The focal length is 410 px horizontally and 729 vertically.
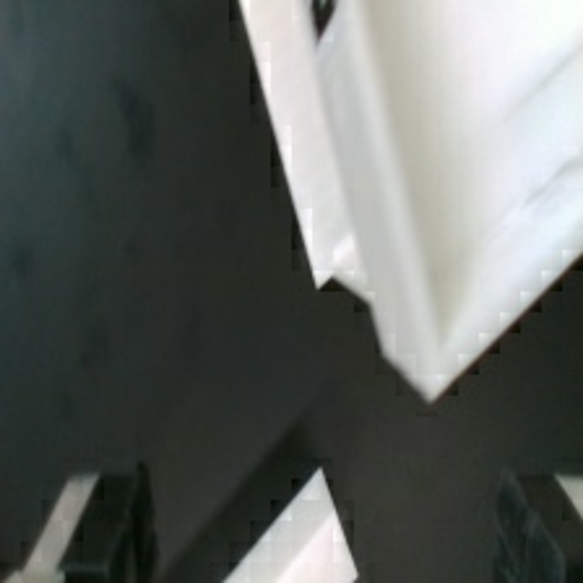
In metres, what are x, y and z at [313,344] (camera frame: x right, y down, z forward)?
(0.009, 0.016, 0.204)

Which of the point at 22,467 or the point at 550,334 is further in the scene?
the point at 550,334

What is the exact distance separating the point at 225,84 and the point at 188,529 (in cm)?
12.1

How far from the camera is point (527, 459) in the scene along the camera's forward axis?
225mm

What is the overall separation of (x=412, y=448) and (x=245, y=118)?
0.416 feet

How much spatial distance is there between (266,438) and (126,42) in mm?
121

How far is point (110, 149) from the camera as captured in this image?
0.605 feet

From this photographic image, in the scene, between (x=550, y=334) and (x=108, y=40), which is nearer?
(x=108, y=40)

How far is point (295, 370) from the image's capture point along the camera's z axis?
203mm

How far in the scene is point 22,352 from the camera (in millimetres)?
184

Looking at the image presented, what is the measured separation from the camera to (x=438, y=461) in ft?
0.713

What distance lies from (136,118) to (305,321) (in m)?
0.094

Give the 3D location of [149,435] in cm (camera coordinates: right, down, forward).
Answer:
(-6.9, 4.0, 19.5)

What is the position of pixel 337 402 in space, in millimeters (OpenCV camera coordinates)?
(21, 33, 207)

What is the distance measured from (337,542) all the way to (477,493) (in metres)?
0.090

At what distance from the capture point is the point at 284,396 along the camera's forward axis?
0.666 feet

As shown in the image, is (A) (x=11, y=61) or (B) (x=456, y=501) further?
(B) (x=456, y=501)

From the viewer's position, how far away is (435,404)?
8.48 inches

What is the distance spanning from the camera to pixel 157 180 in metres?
0.188

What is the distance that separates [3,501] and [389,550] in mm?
186

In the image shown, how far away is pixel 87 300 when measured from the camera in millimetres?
187
